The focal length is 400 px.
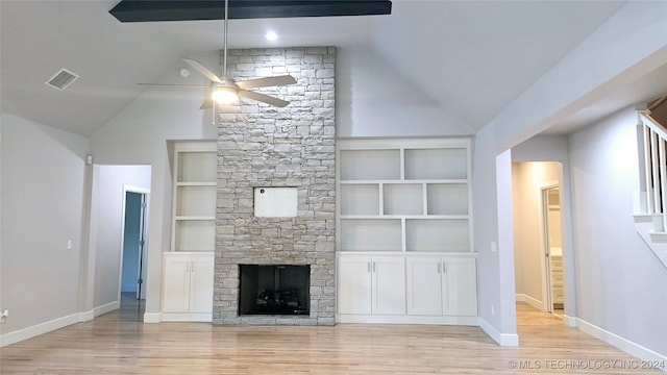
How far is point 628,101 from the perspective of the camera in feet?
13.5

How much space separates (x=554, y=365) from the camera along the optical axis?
3.86m

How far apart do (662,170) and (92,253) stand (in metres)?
7.00

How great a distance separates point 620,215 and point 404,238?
258 centimetres

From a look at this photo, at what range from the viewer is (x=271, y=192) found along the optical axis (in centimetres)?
563

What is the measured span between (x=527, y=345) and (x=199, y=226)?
4658mm

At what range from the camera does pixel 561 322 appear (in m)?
5.56

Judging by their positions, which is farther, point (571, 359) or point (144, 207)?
point (144, 207)

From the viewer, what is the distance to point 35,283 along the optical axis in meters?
4.87

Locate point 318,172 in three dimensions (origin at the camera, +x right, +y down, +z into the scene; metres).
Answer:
(-0.21, -0.21, 5.55)

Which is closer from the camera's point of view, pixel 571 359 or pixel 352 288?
pixel 571 359

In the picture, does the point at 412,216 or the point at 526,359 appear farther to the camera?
the point at 412,216

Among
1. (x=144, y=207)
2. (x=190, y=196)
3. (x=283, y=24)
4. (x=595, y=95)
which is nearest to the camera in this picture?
(x=595, y=95)

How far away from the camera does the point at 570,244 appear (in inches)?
212

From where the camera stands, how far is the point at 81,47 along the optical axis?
446 cm

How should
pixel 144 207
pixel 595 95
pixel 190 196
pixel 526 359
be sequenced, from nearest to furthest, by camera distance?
pixel 595 95, pixel 526 359, pixel 190 196, pixel 144 207

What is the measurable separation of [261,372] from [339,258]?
219 centimetres

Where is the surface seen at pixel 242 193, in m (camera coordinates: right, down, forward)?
(-1.27, 0.08, 5.58)

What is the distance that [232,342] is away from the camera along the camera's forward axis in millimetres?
4625

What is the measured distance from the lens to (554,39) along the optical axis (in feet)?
9.59

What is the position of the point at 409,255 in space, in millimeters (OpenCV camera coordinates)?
(1045, 944, 5547)

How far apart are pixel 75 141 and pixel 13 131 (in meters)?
0.98

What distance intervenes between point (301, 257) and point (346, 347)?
56.8 inches
